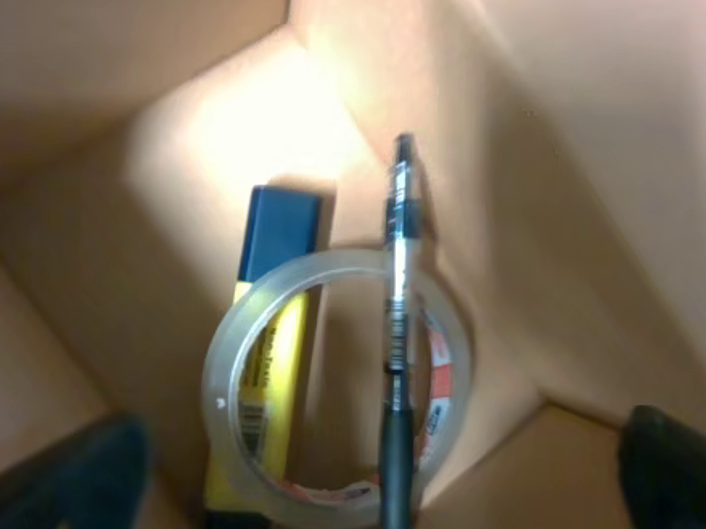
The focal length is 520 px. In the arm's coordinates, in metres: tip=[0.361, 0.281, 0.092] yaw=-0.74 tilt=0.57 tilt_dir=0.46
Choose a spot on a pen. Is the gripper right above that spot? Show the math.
Pen: pixel (399, 433)
Where the gripper would land: (315, 379)
Offset right in the image ≈ 0.025 m
Offset up in the image ≈ -0.015 m
Image right, in the arm's axes = (cos(yaw), sin(yaw)) = (cos(-0.74), sin(-0.74)) = (0.738, -0.674)
Image up, in the arm's axes = (-sin(yaw), cos(yaw)) = (0.674, 0.738)
Move = offset right × image right + offset up × image up = 0.025 × (0.738, -0.674) + (-0.015) × (0.674, 0.738) = (0.008, -0.028) m
Target = tip + move = (0.361, 0.281) + (0.008, -0.028) = (0.369, 0.253) m
Length of the move = √(0.008² + (-0.028)²) = 0.029 m
Lined up (within 0.02 m)? 0.029 ≥ 0.02, so no
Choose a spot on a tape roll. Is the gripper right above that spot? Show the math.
Tape roll: pixel (312, 510)
Where the gripper would land: (315, 379)
Offset right in the image ≈ -0.003 m
Offset up in the image ≈ -0.040 m
Image right, in the arm's axes = (cos(yaw), sin(yaw)) = (cos(-0.74), sin(-0.74)) = (0.738, -0.674)
Image up, in the arm's axes = (-sin(yaw), cos(yaw)) = (0.674, 0.738)
Move = offset right × image right + offset up × image up = -0.003 × (0.738, -0.674) + (-0.040) × (0.674, 0.738) = (-0.029, -0.027) m
Target = tip + move = (0.361, 0.281) + (-0.029, -0.027) = (0.332, 0.254) m
Length of the move = √((-0.029)² + (-0.027)²) = 0.040 m
Lined up (within 0.02 m)? 0.040 ≥ 0.02, so no
